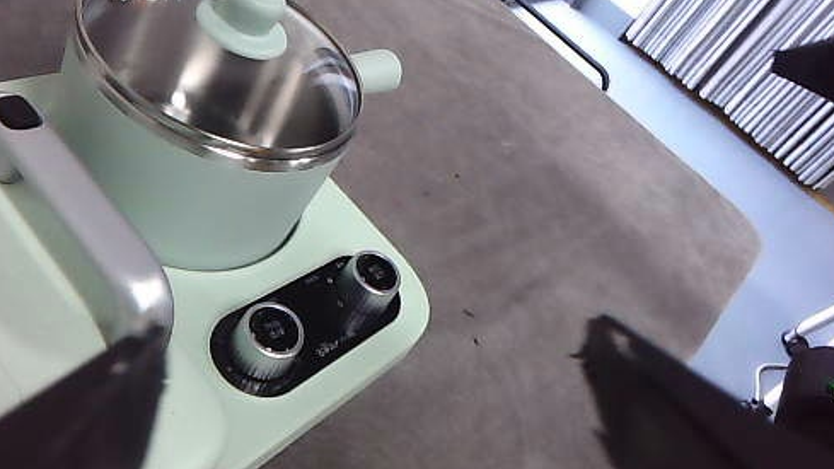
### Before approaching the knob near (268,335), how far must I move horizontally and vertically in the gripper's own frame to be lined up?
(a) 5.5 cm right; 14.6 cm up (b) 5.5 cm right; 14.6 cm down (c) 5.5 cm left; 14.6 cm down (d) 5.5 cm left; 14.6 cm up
c

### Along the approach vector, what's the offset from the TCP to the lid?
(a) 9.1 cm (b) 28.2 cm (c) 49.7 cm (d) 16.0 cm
b

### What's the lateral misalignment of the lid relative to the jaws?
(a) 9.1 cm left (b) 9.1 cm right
a

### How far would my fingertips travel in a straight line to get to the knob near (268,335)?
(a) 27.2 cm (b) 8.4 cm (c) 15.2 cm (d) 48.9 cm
a

